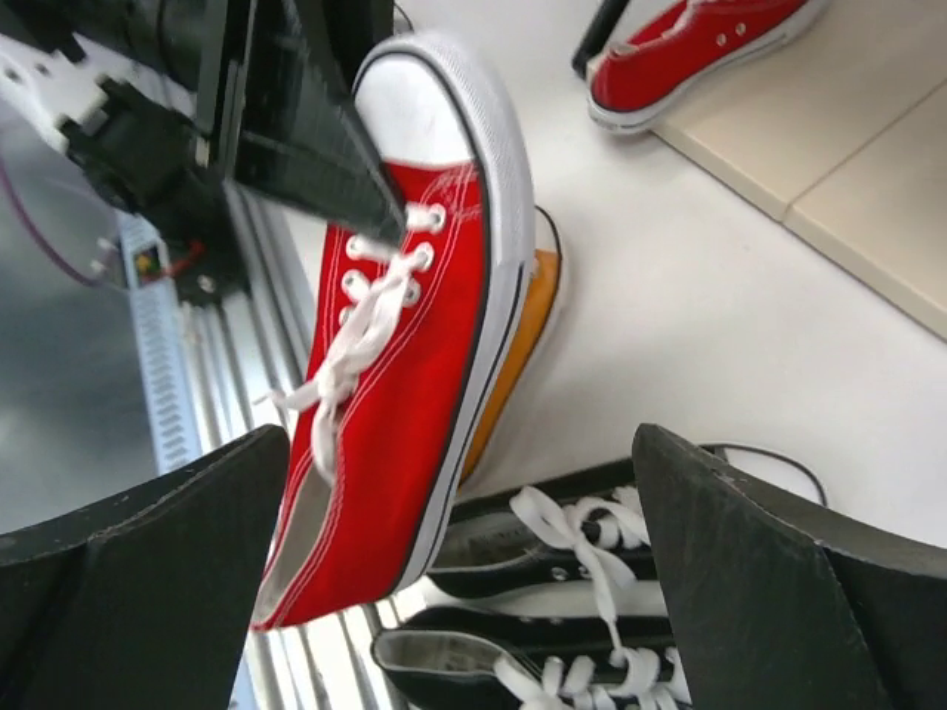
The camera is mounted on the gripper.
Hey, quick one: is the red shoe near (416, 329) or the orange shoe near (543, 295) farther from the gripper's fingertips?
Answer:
the orange shoe
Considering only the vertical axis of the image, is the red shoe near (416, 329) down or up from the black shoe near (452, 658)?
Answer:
up
